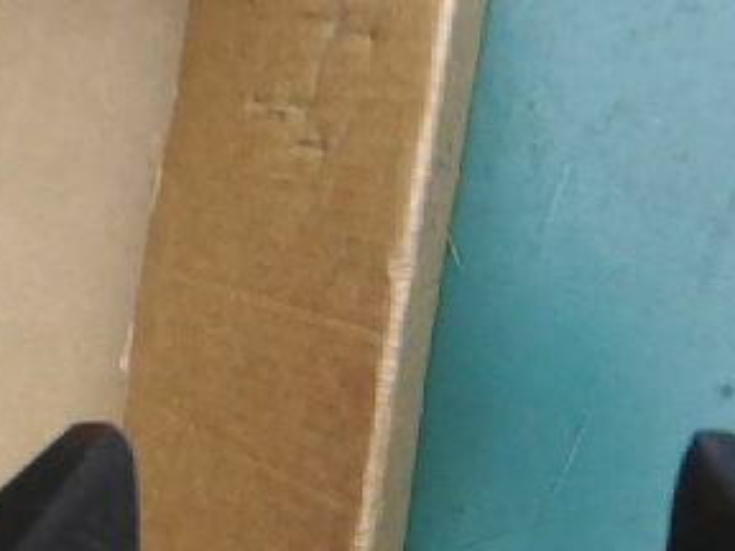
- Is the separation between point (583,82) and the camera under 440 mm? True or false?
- true
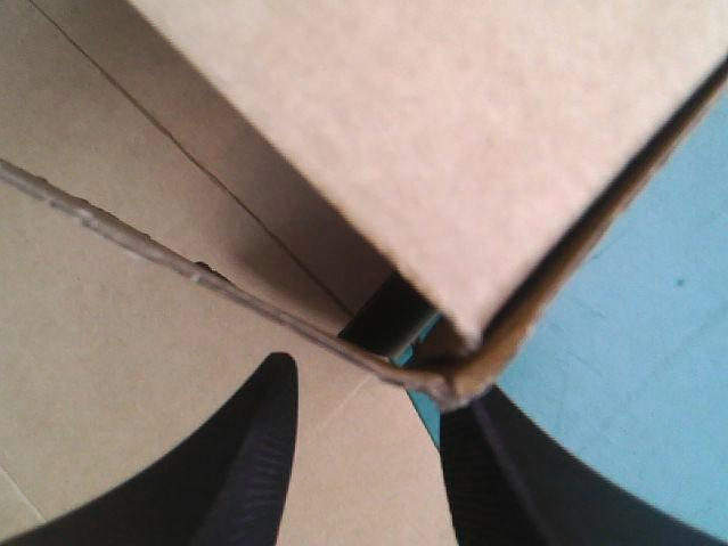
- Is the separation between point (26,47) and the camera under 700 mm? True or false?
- true
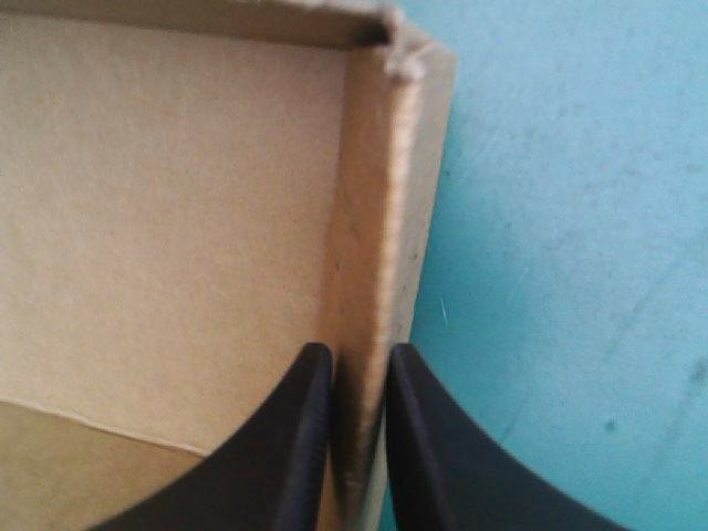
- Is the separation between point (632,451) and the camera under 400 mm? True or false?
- true
